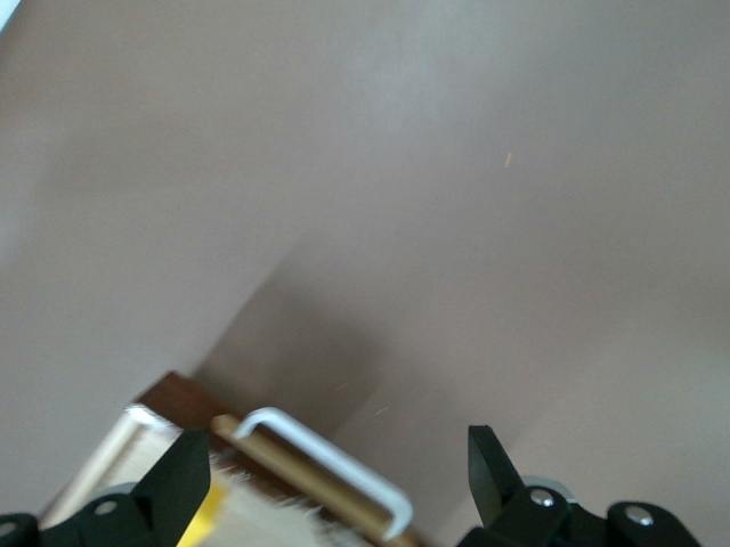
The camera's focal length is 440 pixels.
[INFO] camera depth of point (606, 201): 0.481 meters.
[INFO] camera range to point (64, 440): 0.507 meters.
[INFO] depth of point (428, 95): 0.456 meters.
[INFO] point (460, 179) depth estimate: 0.472 meters.
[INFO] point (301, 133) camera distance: 0.460 meters.
